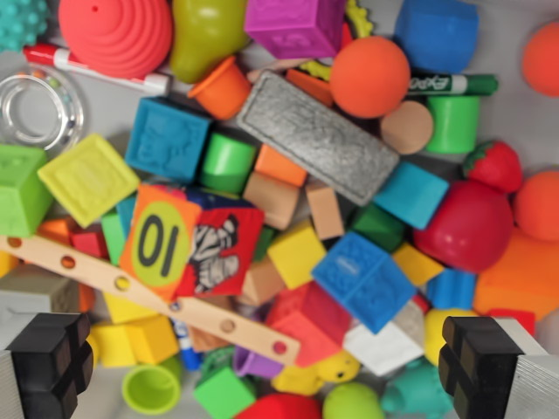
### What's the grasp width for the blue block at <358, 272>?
7.5 cm

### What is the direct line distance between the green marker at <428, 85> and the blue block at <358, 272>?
17.2 cm

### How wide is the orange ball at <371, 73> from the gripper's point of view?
5.9 cm

